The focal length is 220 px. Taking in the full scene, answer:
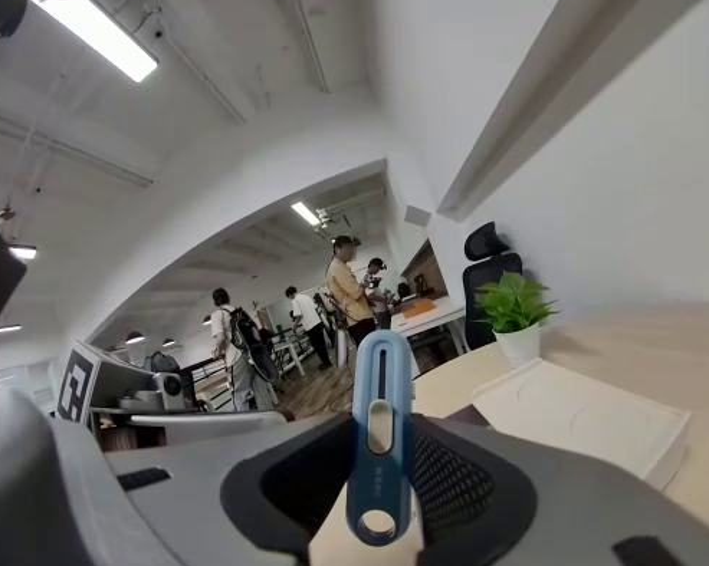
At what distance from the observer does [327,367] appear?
4.45 metres

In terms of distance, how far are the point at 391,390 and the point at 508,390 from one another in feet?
0.88

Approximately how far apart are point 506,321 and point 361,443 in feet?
1.45

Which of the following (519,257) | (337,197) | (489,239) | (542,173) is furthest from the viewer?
(337,197)

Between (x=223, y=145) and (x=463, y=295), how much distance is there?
291.2cm

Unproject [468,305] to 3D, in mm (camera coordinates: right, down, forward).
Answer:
(754, 141, 1304)

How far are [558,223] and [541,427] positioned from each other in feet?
2.78

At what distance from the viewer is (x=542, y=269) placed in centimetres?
78.3

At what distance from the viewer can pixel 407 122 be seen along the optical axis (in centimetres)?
142.8

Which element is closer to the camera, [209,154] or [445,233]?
[445,233]

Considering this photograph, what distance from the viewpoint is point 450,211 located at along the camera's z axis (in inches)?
63.93

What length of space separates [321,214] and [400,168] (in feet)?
8.65

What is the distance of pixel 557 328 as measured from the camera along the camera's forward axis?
0.47 m

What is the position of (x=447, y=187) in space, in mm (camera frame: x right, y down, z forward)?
(572, -614, 1229)

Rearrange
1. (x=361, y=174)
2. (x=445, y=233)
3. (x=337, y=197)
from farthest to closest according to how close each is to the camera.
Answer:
(x=337, y=197) → (x=361, y=174) → (x=445, y=233)

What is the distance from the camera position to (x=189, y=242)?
2.05 meters

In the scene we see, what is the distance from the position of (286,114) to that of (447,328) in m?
2.60

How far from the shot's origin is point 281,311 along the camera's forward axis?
5279 millimetres

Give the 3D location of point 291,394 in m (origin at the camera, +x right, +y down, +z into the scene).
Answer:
(-1.138, 1.910, 3.423)

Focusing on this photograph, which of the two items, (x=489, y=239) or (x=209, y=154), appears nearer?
(x=489, y=239)

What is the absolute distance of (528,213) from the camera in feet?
2.54

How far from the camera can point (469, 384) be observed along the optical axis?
43.7cm

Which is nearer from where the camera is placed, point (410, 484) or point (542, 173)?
point (410, 484)
